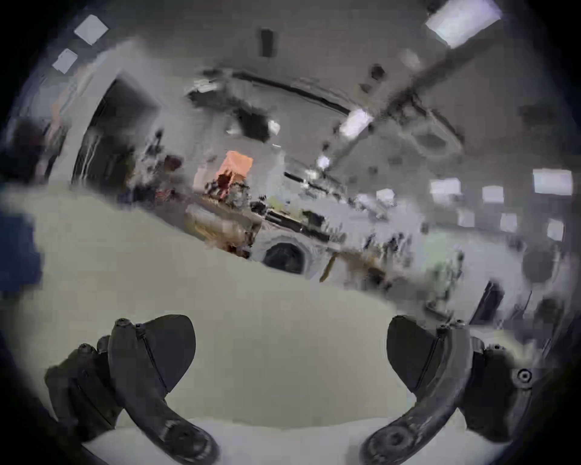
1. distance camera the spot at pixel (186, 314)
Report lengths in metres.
Close to 0.341 m.
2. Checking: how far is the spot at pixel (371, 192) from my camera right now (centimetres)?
About 800.8 cm.
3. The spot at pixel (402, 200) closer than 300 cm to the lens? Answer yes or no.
No.
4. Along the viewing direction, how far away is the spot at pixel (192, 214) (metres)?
It's about 1.883 m away.
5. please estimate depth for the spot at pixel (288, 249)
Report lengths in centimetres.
I'd estimate 148.3 cm.
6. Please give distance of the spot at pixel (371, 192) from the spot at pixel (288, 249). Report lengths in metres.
Around 8.019 m, point to point.
